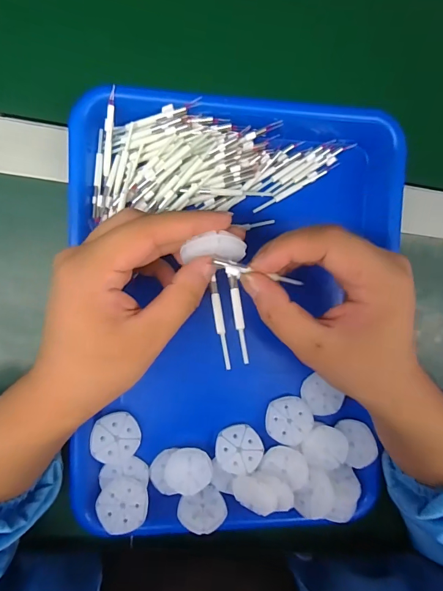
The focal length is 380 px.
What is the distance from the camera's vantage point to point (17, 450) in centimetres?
23.3

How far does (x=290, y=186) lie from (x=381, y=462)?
0.237m

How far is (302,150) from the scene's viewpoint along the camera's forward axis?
0.306m

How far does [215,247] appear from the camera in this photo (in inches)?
8.65

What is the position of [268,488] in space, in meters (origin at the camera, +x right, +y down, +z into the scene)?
(0.037, 0.150, 0.299)

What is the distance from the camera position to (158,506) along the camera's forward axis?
1.010 ft

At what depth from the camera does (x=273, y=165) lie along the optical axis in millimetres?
301

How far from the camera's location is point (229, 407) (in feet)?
1.117

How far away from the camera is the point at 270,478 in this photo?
301 millimetres

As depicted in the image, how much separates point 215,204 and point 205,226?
0.090m

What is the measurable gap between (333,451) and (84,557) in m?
0.218

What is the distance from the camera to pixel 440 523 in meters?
0.268

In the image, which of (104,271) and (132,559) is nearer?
(104,271)

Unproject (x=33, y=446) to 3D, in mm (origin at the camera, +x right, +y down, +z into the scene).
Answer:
(-116, 94, 239)

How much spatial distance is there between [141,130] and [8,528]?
0.908 feet

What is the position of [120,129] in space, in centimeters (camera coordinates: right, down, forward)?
(-7.4, -12.2, 28.2)

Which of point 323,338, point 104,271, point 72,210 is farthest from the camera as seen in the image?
point 72,210

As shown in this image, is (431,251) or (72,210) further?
(431,251)

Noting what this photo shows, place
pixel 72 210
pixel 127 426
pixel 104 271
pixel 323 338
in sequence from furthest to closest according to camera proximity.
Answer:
pixel 127 426 > pixel 72 210 > pixel 323 338 > pixel 104 271

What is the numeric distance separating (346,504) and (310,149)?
0.954 feet

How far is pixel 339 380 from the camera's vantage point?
0.236 meters

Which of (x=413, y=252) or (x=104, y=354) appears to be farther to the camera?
(x=413, y=252)

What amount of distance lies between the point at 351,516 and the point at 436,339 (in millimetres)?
170
